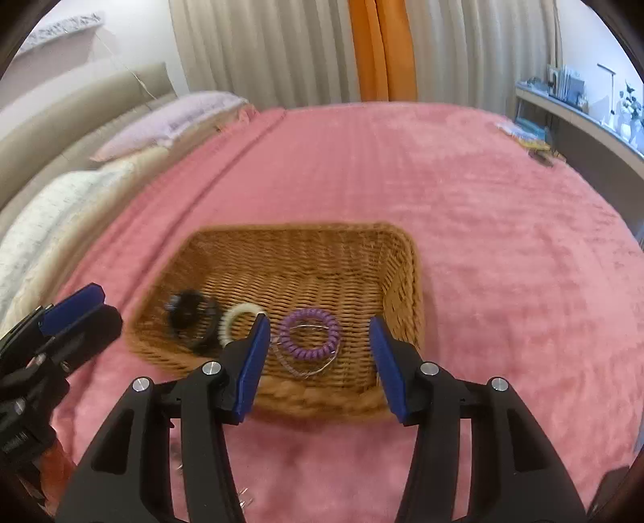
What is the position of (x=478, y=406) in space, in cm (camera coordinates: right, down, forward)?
(5.3, 4.9, 6.1)

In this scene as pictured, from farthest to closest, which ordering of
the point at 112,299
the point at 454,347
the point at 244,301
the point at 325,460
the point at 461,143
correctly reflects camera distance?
the point at 461,143 → the point at 112,299 → the point at 244,301 → the point at 454,347 → the point at 325,460

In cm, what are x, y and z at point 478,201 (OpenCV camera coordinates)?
(26.6, -10.1, 35.1)

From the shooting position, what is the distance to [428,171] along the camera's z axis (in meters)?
0.44

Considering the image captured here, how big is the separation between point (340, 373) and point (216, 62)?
2.20 m

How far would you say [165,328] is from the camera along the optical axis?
9.34 inches

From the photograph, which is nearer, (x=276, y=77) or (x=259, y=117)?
(x=259, y=117)

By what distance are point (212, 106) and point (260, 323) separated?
1.14m

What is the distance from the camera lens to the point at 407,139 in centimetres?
59.3

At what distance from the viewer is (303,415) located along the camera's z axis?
0.448 ft

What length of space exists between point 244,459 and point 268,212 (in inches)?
14.25

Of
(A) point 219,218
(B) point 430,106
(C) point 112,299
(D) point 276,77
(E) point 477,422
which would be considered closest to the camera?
(E) point 477,422

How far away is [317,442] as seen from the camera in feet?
0.54

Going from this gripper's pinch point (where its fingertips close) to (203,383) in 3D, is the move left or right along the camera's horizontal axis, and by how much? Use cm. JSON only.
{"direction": "left", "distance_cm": 4.0}

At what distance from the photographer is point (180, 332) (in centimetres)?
23.0

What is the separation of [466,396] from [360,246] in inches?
8.08

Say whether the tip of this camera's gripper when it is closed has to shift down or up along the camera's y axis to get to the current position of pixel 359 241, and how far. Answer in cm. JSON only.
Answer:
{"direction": "up", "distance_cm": 5.7}

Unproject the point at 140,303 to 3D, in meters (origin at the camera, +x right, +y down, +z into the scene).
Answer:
(-0.207, 0.048, 0.225)

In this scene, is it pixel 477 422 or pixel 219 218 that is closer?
pixel 477 422

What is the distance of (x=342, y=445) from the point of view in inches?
6.30

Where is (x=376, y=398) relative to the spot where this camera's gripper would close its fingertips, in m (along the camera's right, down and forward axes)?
(0.034, 0.050, 0.008)

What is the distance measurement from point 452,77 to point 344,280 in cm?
189.0

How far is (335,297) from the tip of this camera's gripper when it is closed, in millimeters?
132

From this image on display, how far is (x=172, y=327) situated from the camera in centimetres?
22.4

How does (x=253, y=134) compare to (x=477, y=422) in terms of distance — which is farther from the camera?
(x=253, y=134)

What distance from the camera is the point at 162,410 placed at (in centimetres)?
6.1

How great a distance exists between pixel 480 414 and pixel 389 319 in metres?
0.15
